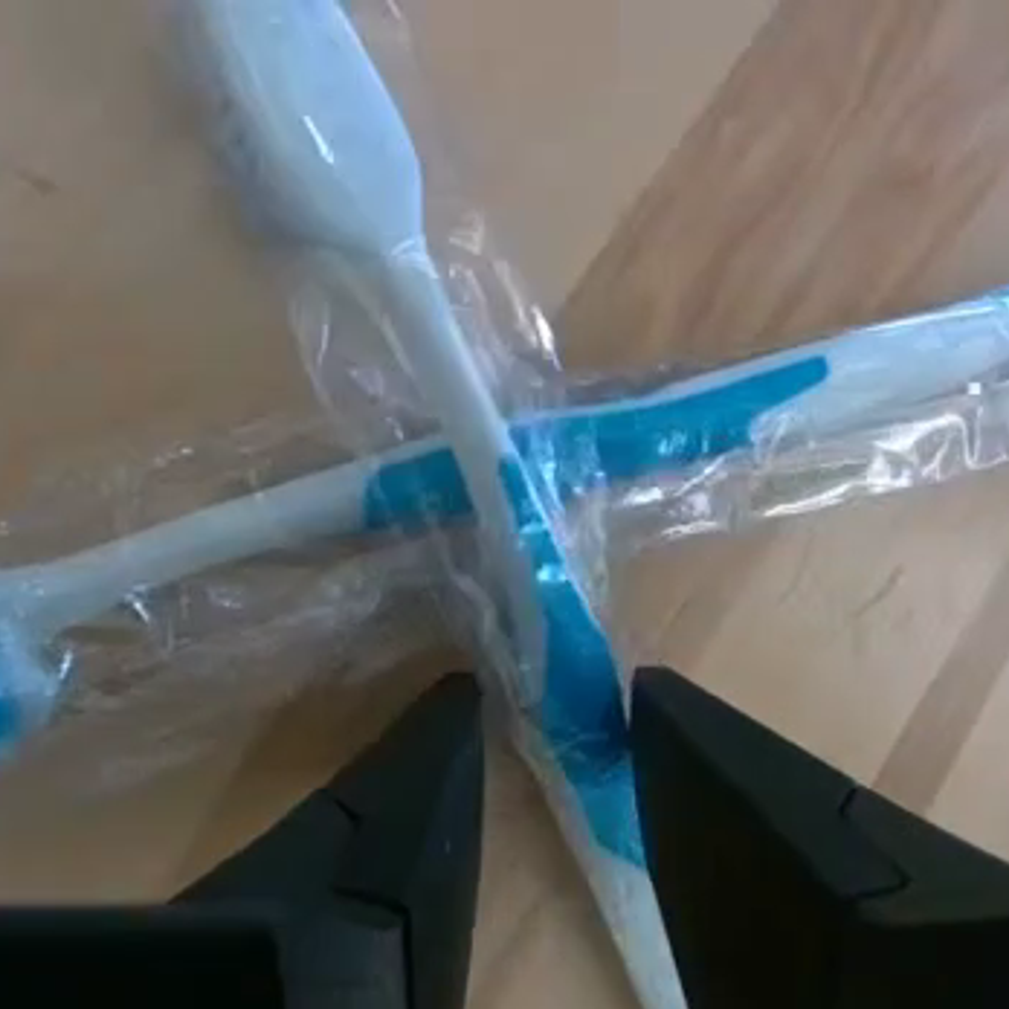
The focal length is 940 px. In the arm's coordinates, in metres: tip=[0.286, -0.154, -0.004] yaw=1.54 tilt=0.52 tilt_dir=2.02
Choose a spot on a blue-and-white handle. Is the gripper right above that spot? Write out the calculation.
Blue-and-white handle: at (561, 653)
Going straight down, the gripper lands at: (565, 695)
Offset right in the picture ≈ -0.002 m
Offset up in the picture ≈ 0.006 m
Picture right, in the arm's axes = (cos(yaw), sin(yaw)) = (cos(1.54), sin(1.54)) = (0.031, 1.000)
Picture up, in the arm's axes = (-sin(yaw), cos(yaw)) = (-1.000, 0.031)
Move = offset right × picture right + offset up × picture up = -0.002 × (0.031, 1.000) + 0.006 × (-1.000, 0.031) = (-0.006, -0.002) m
Goal = tip + move = (0.286, -0.154) + (-0.006, -0.002) = (0.280, -0.156) m
Distance to move = √((-0.006)² + (-0.002)²) = 0.006 m
Lined up (within 0.02 m)? 0.006 < 0.02, so yes
